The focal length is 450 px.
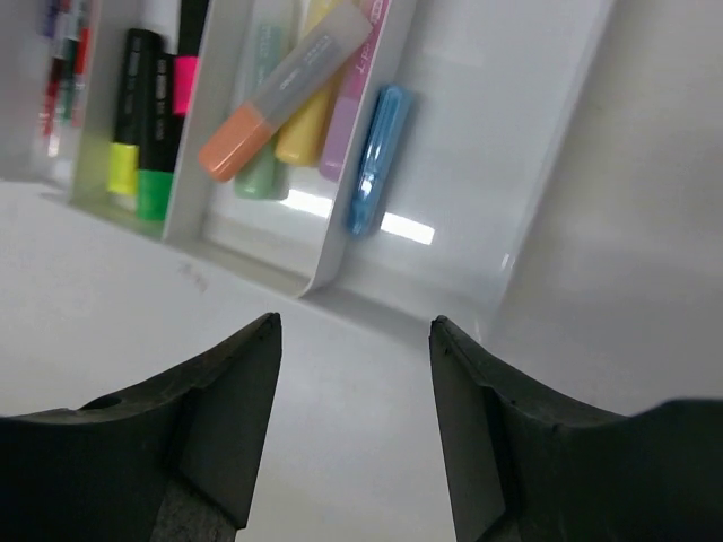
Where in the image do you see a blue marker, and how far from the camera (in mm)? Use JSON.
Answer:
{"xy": [379, 158], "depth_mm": 234}

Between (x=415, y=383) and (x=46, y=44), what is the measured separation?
0.342m

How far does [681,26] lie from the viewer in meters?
0.207

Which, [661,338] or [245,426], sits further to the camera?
[661,338]

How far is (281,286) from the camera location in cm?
25.6

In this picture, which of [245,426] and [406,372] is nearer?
[245,426]

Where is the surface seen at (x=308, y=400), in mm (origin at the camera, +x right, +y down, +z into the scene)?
(-41, 87, 291)

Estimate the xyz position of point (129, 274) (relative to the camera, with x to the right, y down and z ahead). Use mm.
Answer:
(-176, 5, 320)

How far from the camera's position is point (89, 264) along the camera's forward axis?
330 mm

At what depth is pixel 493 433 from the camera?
0.071 m

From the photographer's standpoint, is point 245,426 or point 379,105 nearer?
point 245,426

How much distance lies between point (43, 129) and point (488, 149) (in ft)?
1.029

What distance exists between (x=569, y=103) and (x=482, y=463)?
0.196m

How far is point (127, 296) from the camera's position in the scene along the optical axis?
0.323 meters

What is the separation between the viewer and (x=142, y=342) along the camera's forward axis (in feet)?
1.066

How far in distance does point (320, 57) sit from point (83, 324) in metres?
0.274

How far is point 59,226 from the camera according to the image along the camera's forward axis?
334 millimetres

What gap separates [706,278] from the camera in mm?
217
